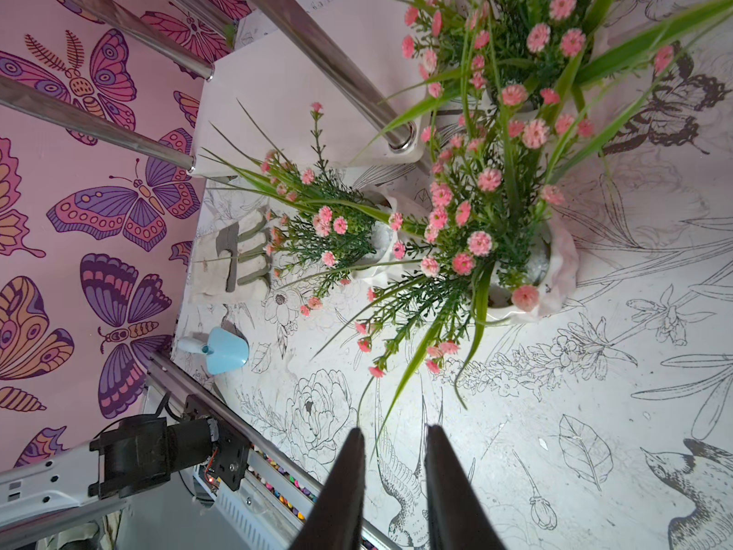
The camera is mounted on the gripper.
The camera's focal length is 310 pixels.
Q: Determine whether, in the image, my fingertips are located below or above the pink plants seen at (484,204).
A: below
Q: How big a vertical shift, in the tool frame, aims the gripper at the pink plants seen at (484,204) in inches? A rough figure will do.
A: 2 inches up
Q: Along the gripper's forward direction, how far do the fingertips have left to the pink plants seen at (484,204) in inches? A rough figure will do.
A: 3 inches
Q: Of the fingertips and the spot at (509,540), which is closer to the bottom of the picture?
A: the spot at (509,540)
